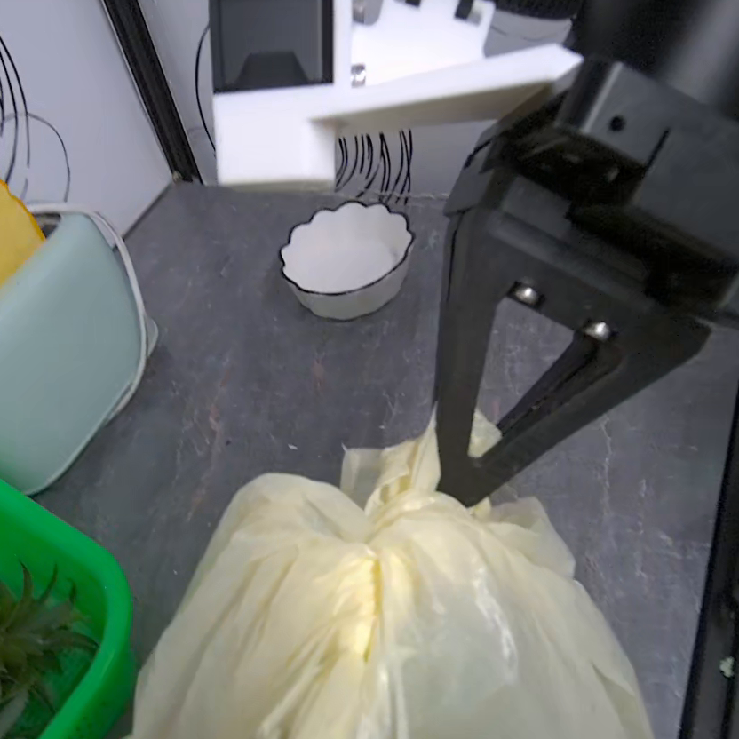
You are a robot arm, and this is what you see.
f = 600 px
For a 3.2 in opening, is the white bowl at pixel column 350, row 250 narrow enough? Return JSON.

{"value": false}

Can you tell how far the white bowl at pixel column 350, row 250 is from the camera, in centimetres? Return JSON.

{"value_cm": 64.5}

